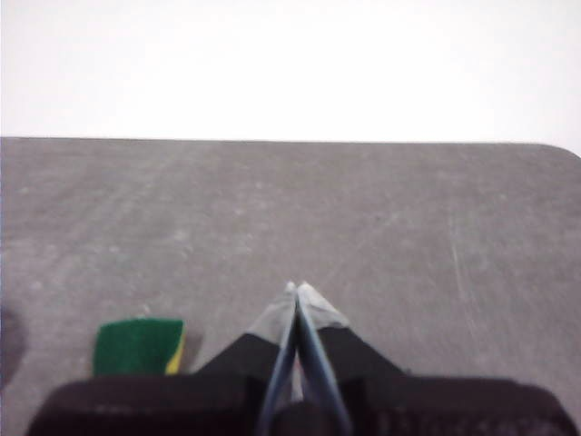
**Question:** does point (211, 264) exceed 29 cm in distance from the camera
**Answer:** yes

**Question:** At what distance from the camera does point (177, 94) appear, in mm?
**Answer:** 745 mm

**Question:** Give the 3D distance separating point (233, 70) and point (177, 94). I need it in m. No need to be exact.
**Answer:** 0.11 m

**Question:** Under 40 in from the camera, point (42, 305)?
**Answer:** yes

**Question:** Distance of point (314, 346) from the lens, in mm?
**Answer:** 95 mm

